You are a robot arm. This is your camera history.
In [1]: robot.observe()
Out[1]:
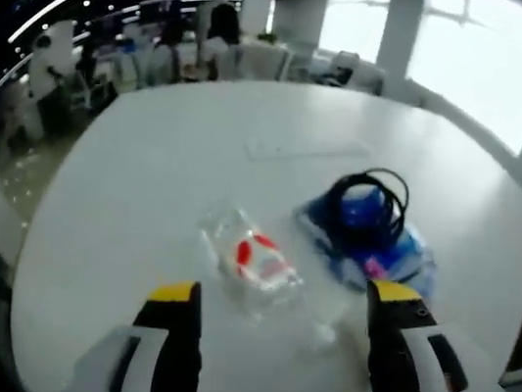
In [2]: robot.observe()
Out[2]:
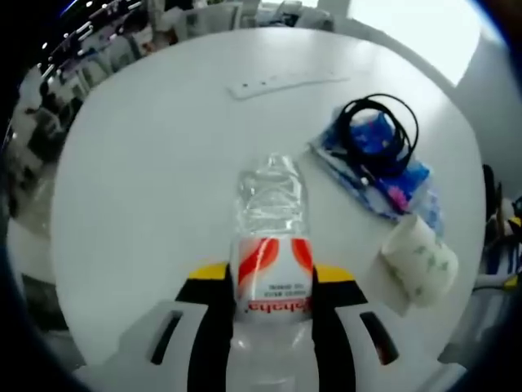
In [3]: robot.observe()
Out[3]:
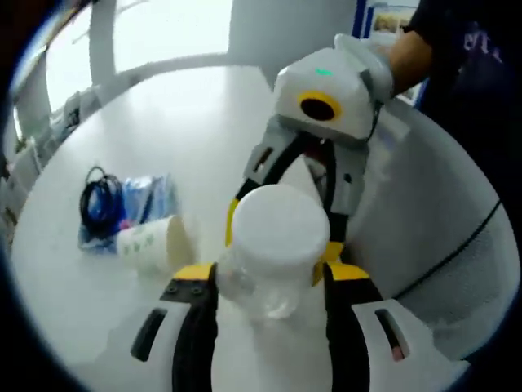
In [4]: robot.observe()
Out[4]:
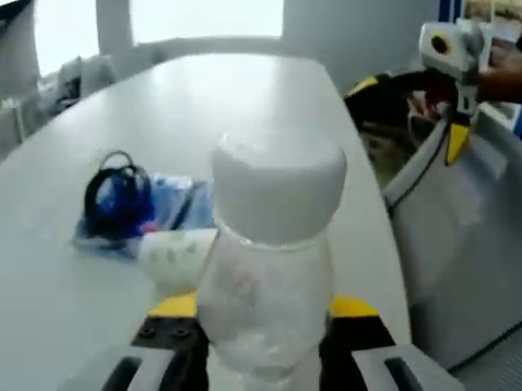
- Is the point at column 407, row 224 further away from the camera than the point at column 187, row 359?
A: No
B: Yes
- B: Yes
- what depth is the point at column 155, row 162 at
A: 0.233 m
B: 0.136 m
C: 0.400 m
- C: 0.400 m
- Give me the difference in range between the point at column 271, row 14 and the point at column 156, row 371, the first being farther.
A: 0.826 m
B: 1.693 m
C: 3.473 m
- B: 1.693 m
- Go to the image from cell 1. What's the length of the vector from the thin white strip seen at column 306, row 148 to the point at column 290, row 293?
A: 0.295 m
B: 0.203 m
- A: 0.295 m
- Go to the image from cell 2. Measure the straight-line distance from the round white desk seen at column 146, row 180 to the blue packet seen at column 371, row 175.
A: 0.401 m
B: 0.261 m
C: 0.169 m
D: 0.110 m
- B: 0.261 m
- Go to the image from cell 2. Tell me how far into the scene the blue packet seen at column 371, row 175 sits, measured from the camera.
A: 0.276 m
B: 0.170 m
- B: 0.170 m
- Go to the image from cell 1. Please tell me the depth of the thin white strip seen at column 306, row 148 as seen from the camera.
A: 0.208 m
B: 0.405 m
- B: 0.405 m
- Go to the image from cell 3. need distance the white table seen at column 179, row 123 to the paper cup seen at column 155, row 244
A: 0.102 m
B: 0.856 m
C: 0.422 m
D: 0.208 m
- C: 0.422 m
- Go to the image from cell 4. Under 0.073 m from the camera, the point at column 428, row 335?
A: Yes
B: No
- B: No
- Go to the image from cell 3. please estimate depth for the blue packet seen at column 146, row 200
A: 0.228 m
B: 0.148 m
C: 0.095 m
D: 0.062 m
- A: 0.228 m
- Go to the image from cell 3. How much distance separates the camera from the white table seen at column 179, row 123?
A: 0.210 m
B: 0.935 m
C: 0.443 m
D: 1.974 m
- C: 0.443 m
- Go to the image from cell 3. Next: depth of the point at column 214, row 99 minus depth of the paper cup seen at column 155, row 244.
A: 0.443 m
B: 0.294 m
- A: 0.443 m
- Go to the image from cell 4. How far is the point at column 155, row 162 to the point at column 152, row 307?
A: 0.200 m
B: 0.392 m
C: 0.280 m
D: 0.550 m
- C: 0.280 m
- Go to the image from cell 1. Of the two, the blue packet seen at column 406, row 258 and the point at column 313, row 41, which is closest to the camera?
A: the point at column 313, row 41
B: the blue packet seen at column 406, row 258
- B: the blue packet seen at column 406, row 258
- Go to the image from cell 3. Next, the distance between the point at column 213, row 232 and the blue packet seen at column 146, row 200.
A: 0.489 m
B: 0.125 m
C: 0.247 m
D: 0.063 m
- B: 0.125 m
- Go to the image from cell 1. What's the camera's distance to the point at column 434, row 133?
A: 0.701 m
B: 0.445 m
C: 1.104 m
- A: 0.701 m
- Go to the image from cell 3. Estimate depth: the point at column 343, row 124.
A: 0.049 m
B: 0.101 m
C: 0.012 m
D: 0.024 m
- B: 0.101 m
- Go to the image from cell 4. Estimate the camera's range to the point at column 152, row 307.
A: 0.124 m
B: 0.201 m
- B: 0.201 m
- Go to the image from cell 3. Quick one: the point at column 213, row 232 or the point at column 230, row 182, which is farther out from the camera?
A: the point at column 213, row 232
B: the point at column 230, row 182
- B: the point at column 230, row 182
